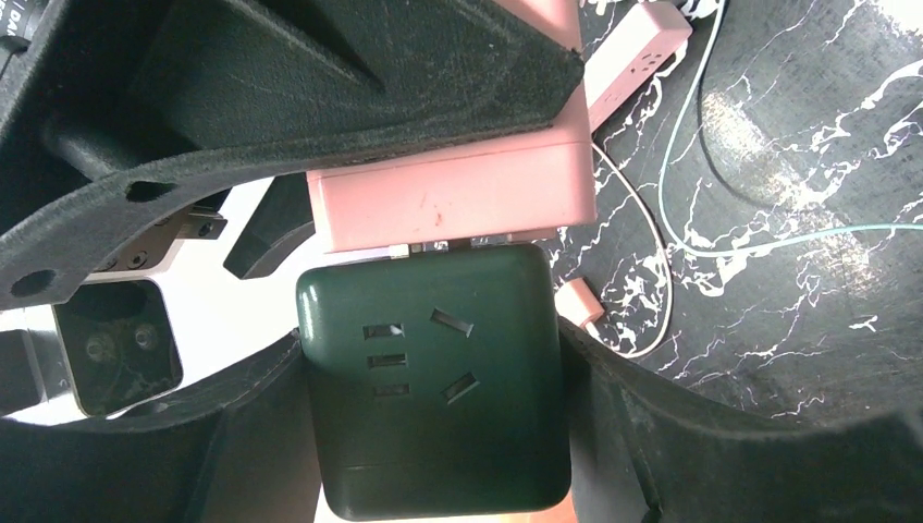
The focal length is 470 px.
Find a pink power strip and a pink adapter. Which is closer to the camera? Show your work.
Pink power strip: pixel (652, 32), depth ≈ 30.6 cm
Pink adapter: pixel (504, 185), depth ≈ 9.2 cm
Compare the depths: 9.2 < 30.6
Answer: pink adapter
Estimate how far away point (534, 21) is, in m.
0.086
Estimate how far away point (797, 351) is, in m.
0.314
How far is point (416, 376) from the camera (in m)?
0.101
